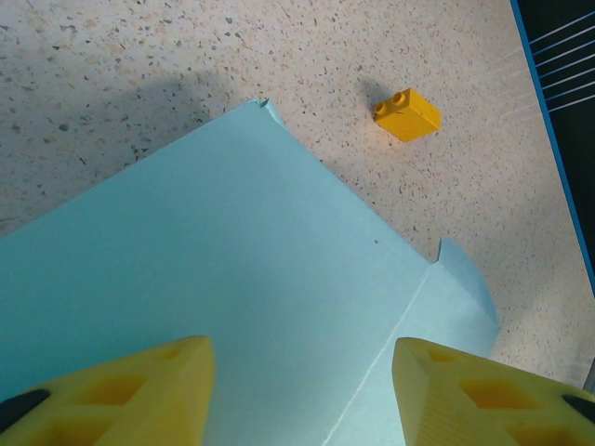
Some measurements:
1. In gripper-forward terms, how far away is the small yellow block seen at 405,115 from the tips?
About 198 mm along the axis.
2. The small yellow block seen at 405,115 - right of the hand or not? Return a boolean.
true
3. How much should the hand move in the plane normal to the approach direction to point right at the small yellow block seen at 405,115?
It's 72 mm right and 24 mm up in the gripper's frame.
